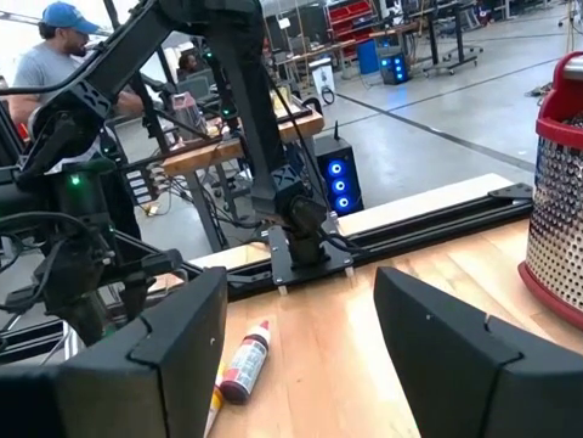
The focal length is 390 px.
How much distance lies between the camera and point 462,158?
116.49 inches

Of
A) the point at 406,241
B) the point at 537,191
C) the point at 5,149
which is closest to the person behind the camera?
the point at 537,191

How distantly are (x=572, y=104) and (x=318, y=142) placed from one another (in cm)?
234.0

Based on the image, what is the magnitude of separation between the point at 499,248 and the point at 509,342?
0.57 meters

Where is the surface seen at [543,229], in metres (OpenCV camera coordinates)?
(0.266, 0.011, 0.431)

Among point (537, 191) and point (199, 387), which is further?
point (537, 191)

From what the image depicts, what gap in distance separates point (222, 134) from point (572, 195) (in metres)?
1.75

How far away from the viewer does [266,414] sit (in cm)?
41.7

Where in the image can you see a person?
[64,55]

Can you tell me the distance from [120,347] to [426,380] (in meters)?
0.06

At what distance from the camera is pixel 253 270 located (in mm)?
665

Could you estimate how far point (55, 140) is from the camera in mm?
364

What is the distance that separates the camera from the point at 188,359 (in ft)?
0.23

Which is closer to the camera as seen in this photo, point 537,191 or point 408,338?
point 408,338

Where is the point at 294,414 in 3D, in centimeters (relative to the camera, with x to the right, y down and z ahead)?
(0.3, 20.2, 40.9)

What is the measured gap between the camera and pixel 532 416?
54mm

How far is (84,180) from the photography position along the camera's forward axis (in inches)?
15.27

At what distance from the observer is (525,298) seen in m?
0.47
